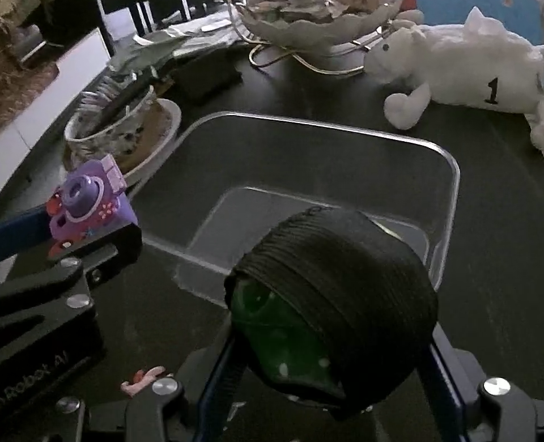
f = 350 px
(1) If I'm looking through this camera, how far away is pixel (311, 9)? No need to be exact.
Solution: 43cm
(2) Now find how far pixel (311, 9) is from pixel (126, 13). No need to be exact.
Solution: 200cm
(3) how far away is pixel (134, 257) from the camera in this shot
No need to be exact.
Solution: 15cm
(4) Which is farther from the spot the photo was taken from, pixel (390, 241) or pixel (126, 13)?
Solution: pixel (126, 13)
